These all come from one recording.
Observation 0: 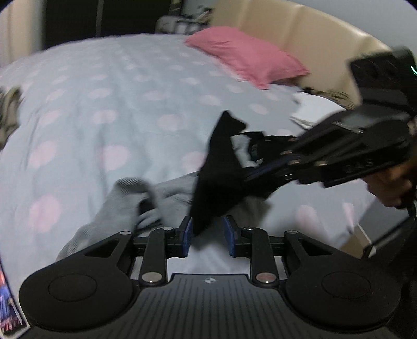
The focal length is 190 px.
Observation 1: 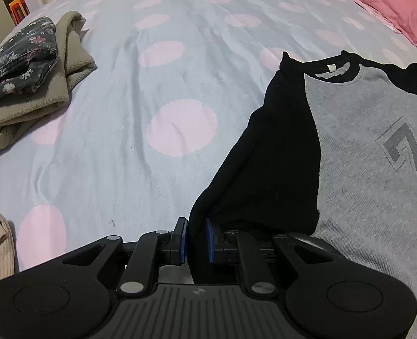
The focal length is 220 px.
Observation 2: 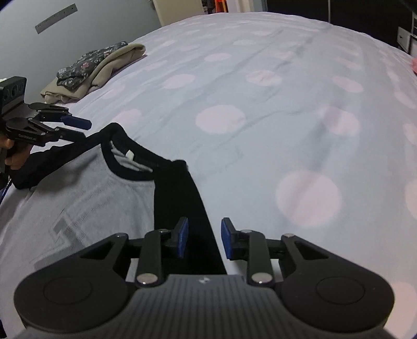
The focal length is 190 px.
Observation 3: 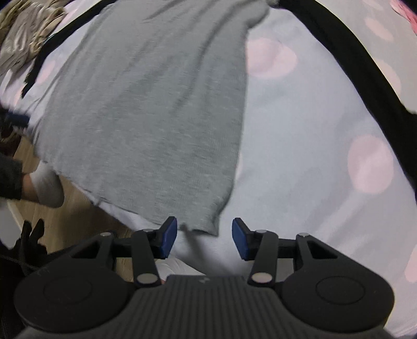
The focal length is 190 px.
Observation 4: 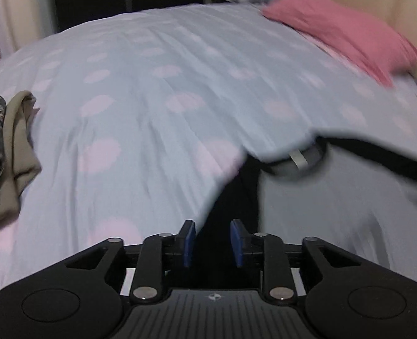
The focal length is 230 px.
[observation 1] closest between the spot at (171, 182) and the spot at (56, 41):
the spot at (171, 182)
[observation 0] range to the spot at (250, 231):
3.9 inches
